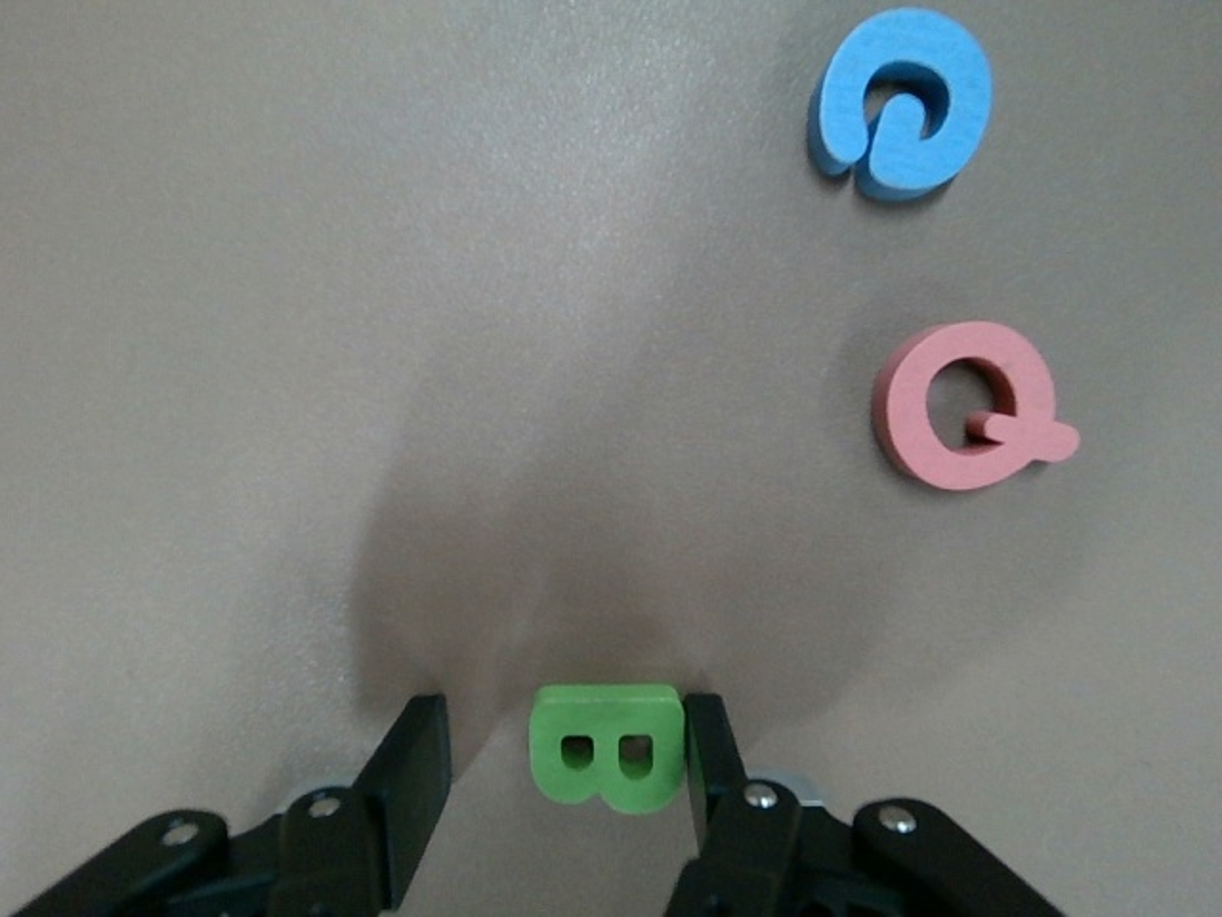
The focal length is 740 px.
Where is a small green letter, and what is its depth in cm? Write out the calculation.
Location: (604, 740)
Edge pixels: (605, 687), (608, 804)
Apparent span = sqrt((608 - 605)^2 + (804 - 687)^2) = 117 px
True span: about 2.4 cm
Depth = focal length * true span / apparent span = 740 * 2.4 / 117 = 15.2 cm
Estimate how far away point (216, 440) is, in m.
0.147
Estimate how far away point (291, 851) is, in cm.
10.2
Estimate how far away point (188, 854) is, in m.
0.100
